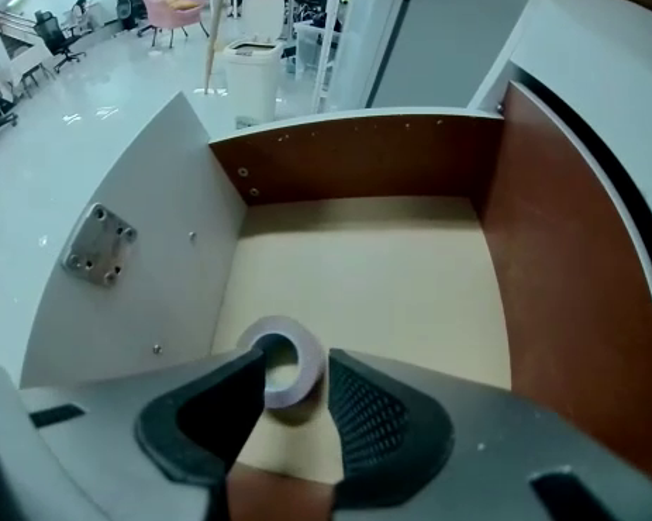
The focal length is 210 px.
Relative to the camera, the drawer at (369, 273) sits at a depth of 19.7 centimetres.
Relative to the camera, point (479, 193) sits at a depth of 19.3 centimetres.
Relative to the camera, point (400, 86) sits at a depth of 34.9 centimetres.
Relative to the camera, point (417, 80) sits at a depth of 33.3 centimetres.
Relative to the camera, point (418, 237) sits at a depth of 20.4 centimetres.
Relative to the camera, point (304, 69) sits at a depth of 84.2 centimetres.
